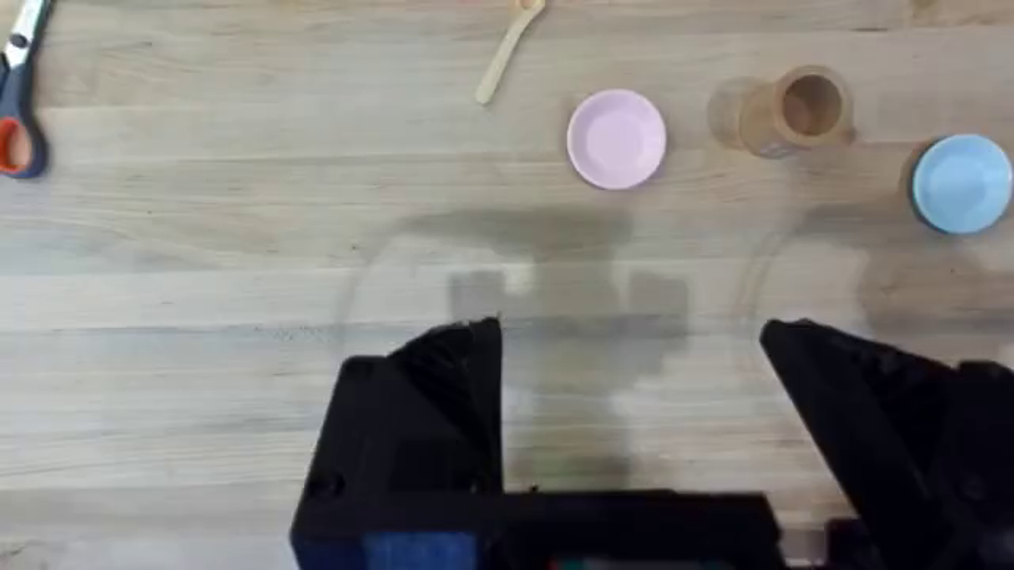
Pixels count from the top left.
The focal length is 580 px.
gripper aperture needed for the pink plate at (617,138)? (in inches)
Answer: 3.1 inches
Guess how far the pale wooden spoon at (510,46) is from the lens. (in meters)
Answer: 0.467 meters
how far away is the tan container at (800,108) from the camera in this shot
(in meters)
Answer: 0.451 meters
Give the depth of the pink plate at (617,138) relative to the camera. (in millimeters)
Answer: 466 millimeters
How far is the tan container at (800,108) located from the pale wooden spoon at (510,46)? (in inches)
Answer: 9.2 inches
